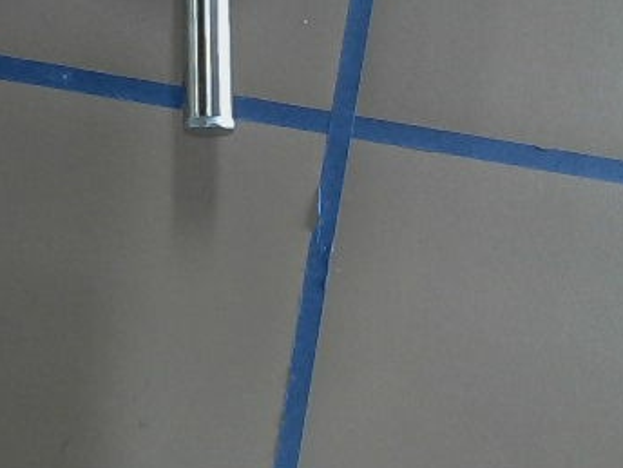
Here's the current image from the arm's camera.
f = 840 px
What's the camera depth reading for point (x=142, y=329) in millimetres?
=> 353 mm
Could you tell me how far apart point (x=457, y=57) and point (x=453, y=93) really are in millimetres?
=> 16 mm
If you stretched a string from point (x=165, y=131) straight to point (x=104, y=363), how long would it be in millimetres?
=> 102 mm
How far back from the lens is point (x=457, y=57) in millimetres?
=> 369 mm
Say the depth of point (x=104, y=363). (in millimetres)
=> 352 mm
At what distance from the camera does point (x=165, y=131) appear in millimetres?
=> 353 mm
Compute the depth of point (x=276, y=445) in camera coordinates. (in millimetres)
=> 363 mm
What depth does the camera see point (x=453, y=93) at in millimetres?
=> 369 mm
